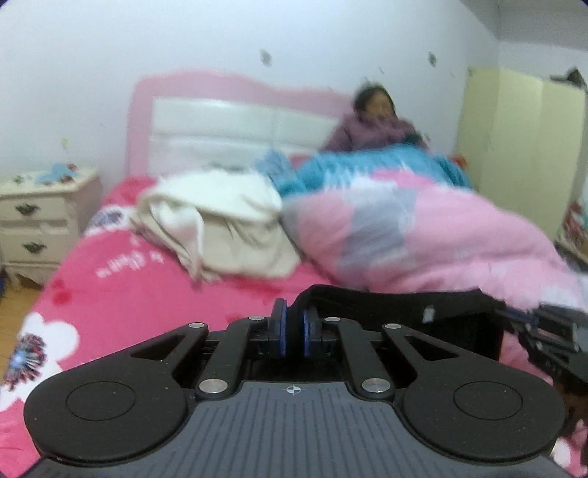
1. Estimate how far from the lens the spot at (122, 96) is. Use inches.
40.6 in
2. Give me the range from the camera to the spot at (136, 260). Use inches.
23.4 in
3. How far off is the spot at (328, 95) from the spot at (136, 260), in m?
1.246 m
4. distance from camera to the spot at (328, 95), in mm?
1326 mm
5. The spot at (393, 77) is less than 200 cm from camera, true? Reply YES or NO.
YES
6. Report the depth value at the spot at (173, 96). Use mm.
1087 mm
